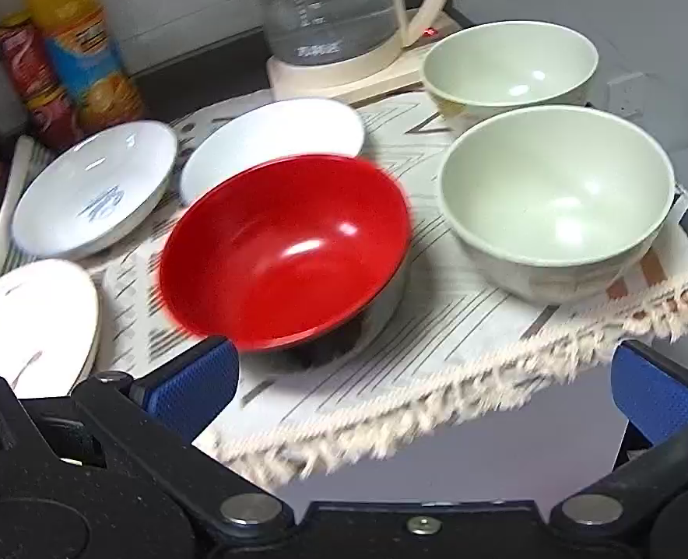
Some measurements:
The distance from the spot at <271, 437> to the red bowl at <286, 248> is 0.135 m.
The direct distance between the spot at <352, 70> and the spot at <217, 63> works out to 0.218 m.
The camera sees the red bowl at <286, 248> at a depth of 0.415 m.
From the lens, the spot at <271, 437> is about 0.358 m away.
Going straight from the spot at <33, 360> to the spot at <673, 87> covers 1.084 m.
